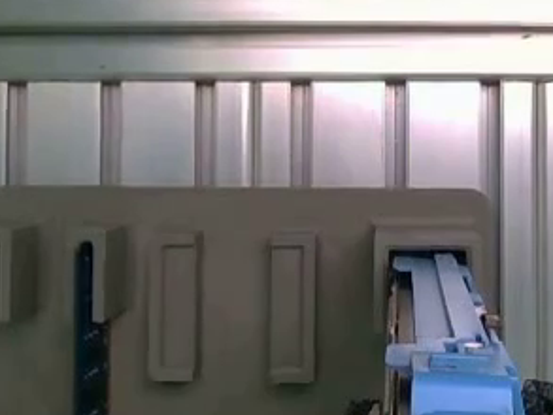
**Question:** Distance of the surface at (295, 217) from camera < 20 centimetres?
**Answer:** no

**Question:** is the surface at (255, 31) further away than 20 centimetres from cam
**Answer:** yes

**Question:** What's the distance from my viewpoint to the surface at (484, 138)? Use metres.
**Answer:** ~0.301 metres

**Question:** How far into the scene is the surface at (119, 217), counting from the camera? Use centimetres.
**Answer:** ~31.7 centimetres

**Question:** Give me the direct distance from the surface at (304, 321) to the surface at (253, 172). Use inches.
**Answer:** ~2.5 inches

